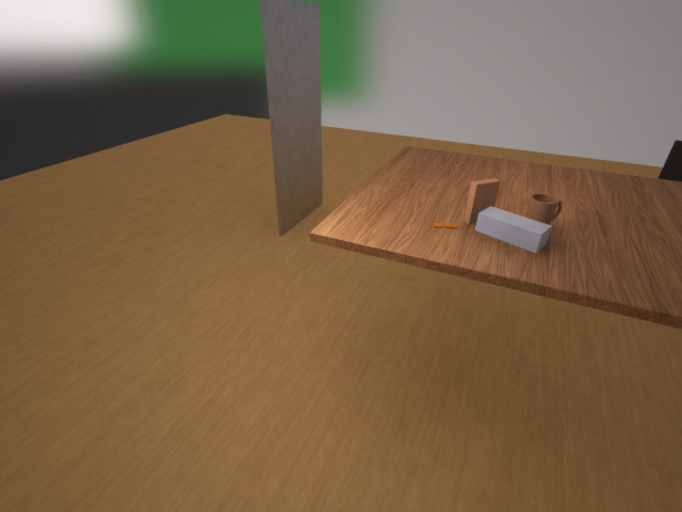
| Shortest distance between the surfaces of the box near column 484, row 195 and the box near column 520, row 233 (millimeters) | 10 |
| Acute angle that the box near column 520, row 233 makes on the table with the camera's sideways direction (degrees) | 45 |
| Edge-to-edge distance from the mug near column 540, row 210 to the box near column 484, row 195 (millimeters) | 85 |
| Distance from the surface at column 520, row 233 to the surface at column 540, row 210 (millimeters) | 106 |
